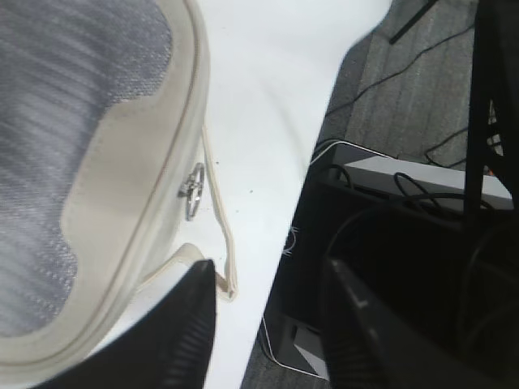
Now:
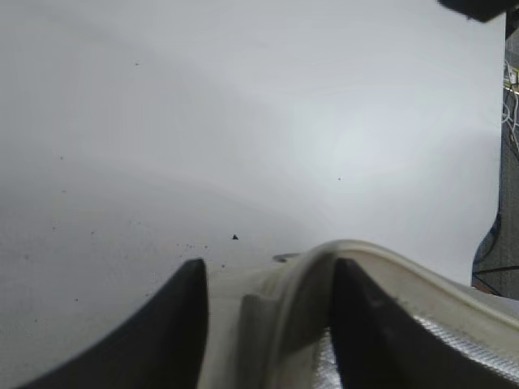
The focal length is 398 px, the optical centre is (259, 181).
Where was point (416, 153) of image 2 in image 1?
out of view
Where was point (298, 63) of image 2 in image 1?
out of view
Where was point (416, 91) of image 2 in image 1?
out of view
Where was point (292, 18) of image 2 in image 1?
out of view
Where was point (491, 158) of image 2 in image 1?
out of view
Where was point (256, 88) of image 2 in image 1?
out of view
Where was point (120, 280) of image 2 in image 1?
out of view
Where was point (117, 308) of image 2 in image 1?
out of view
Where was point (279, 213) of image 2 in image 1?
out of view
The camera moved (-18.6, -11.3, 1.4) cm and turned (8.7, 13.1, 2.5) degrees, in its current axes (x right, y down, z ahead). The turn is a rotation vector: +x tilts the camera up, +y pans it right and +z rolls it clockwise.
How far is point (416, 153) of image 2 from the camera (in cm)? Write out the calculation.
Match in image 1: out of view, so can't triangulate
Estimated depth ≈ 32.2 cm
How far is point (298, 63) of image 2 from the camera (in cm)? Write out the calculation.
Match in image 1: out of view, so can't triangulate
Estimated depth ≈ 30.1 cm
